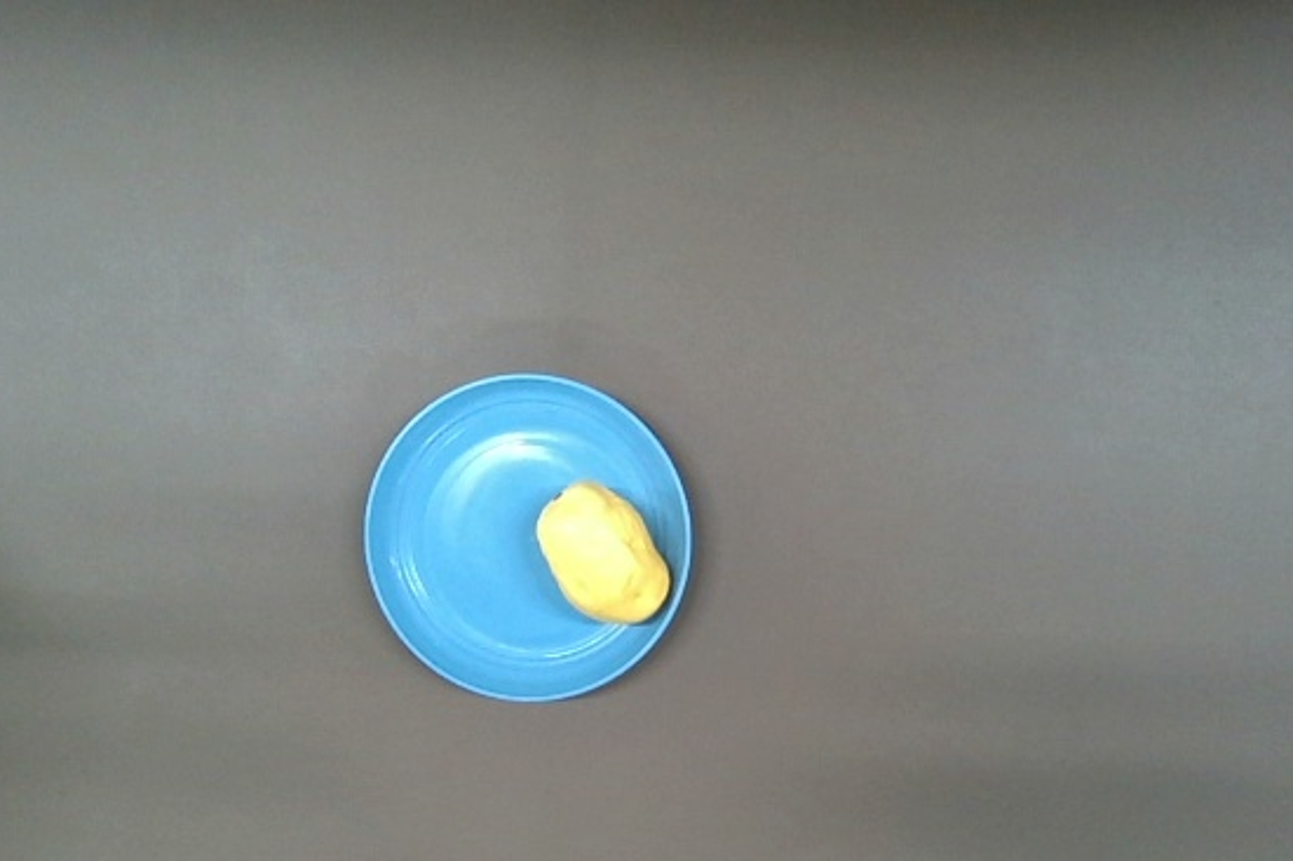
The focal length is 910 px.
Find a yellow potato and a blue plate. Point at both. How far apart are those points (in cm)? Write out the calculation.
Yellow potato: at (601, 557), depth ≈ 52.1 cm
Blue plate: at (468, 592), depth ≈ 57.0 cm
Offset across the image ≈ 8.7 cm
Depth offset = 57.0 − 52.1 = 4.9 cm
Distance = √(offset across the image² + depth offset²) = √(8.7² + 4.9²) = 10.0 cm
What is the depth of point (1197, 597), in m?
0.543
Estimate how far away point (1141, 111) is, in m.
0.516
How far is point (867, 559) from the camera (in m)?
0.557
